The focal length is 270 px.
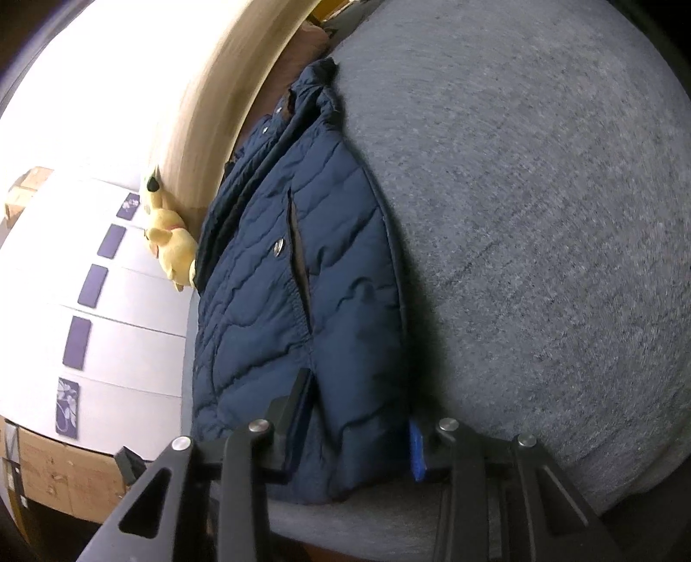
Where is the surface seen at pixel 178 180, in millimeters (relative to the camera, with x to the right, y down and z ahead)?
(-584, -421, 702)

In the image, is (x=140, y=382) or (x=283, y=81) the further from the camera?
(x=140, y=382)

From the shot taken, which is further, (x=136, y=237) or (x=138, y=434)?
(x=136, y=237)

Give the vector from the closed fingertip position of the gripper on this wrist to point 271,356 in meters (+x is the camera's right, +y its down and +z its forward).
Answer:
(-0.053, 0.000, 0.044)

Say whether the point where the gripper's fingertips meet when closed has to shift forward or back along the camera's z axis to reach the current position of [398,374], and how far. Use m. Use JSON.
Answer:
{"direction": "back", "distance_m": 0.023}

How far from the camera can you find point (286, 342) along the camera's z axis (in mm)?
165

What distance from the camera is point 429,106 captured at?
5.26 inches

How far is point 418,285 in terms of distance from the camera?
0.425ft

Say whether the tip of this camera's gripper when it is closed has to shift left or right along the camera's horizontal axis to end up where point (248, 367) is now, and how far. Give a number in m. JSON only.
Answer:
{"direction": "left", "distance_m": 0.078}

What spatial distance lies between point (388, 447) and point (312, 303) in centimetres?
9.2

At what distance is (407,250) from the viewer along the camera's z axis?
0.14m

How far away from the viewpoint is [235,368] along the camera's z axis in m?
0.21

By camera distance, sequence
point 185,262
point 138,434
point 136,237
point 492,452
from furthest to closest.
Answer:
point 136,237 → point 138,434 → point 185,262 → point 492,452

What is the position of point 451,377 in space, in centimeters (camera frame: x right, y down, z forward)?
(4.6, 3.3, 10.7)

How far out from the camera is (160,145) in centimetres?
64.2

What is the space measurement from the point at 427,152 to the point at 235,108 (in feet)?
2.37

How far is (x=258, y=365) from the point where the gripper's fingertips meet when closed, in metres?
0.09

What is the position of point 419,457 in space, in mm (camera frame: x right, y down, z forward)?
(22, 47, 69)

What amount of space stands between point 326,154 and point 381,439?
21.0cm

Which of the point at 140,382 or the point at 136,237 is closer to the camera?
the point at 140,382

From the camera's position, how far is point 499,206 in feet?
0.32

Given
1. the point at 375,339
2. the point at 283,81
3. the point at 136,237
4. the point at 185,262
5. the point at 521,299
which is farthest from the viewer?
the point at 136,237

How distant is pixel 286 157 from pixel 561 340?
0.32 meters

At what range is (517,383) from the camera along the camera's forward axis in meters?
0.08

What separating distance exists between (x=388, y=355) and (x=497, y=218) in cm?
7.7

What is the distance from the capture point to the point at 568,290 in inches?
2.84

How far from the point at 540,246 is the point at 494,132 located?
64mm
